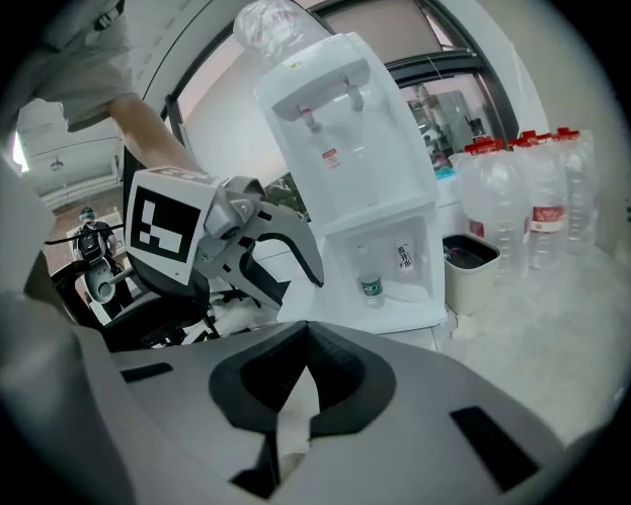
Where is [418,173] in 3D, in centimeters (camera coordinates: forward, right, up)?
(26.5, 21.8, 16.5)

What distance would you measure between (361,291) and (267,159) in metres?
1.111

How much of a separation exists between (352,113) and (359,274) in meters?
0.441

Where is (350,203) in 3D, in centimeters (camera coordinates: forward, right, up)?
(35.3, 8.5, 11.7)

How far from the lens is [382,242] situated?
0.465m

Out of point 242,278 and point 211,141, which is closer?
point 242,278

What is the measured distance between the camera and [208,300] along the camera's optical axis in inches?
18.81

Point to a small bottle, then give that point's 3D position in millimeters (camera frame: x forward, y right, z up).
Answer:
[370,286], at (464, 174, -109)

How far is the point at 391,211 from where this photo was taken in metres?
0.305

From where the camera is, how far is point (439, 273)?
361mm

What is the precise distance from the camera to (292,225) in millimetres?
148

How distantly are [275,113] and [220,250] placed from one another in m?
0.360

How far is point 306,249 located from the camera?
0.160 metres

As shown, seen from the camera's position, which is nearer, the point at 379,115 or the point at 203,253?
the point at 203,253

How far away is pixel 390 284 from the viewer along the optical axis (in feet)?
1.664

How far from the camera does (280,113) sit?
28.3 cm

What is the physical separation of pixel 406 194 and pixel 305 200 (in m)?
0.234
